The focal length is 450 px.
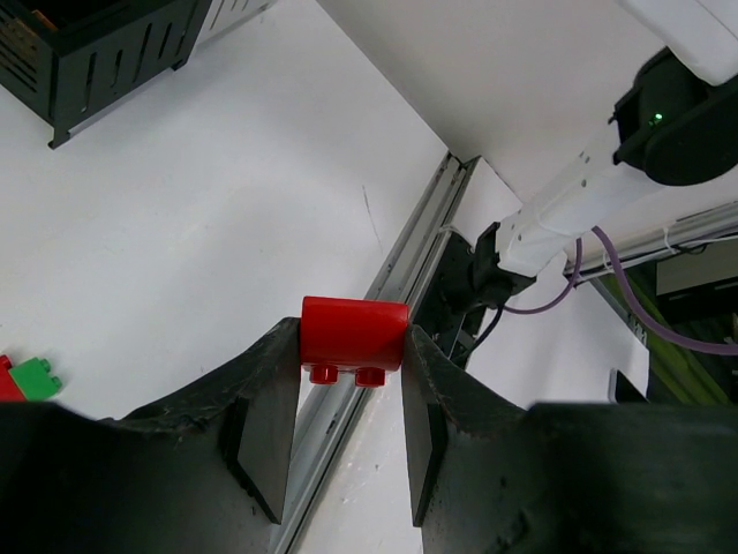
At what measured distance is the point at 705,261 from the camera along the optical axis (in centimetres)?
310.9

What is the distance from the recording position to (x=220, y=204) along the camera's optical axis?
498mm

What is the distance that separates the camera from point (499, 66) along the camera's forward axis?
2.267 ft

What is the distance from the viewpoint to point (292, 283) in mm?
524

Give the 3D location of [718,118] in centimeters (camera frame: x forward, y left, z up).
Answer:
(30.2, -23.6, 11.0)

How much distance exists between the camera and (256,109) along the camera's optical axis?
1.853 feet

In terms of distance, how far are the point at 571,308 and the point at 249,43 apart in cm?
71.2

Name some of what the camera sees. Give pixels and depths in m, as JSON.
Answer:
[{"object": "red lego", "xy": [354, 330], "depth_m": 0.139}]

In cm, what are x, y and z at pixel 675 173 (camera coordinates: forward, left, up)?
(34.4, -23.5, 8.2)

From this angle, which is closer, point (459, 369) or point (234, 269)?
point (459, 369)

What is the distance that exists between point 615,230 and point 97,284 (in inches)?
31.77

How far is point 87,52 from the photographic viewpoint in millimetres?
336

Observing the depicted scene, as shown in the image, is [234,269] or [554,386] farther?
[554,386]

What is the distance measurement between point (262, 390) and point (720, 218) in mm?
820

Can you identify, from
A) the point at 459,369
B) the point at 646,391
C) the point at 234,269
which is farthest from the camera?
the point at 646,391

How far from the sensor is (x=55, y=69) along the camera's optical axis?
329 mm

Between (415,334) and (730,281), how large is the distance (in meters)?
3.605

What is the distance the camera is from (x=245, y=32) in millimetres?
589
